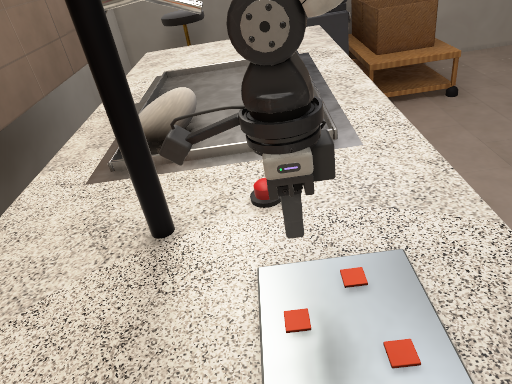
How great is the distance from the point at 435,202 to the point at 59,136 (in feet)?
7.960

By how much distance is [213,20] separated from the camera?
376.3cm

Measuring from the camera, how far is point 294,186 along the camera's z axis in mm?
336

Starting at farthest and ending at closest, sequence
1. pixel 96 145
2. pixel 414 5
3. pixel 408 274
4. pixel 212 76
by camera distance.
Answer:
1. pixel 414 5
2. pixel 212 76
3. pixel 96 145
4. pixel 408 274

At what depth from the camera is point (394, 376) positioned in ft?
1.123

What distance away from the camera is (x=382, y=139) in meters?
0.732

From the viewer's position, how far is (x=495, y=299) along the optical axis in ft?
1.321

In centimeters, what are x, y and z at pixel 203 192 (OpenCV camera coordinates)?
(-8.9, 0.1, 66.6)

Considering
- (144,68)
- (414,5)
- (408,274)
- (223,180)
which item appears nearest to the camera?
(408,274)

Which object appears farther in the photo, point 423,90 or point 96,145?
point 423,90

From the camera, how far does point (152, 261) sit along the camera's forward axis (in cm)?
53.3

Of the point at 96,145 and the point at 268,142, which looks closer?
the point at 268,142

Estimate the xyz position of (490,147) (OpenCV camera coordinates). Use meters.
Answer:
(1.417, -0.269, 2.368)

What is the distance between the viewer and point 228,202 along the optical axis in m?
0.628

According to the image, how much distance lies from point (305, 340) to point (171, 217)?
28.3cm

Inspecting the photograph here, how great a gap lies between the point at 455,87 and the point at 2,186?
122.69 inches

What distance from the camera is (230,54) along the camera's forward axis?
148.5 centimetres

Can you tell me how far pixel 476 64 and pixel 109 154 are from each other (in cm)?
379.7

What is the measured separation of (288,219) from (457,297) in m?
0.204

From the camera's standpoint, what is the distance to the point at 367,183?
24.25 inches

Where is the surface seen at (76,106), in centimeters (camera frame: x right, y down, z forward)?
(-124.4, -59.2, 271.4)

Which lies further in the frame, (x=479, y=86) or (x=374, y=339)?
(x=479, y=86)

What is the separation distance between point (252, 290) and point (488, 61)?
13.364ft
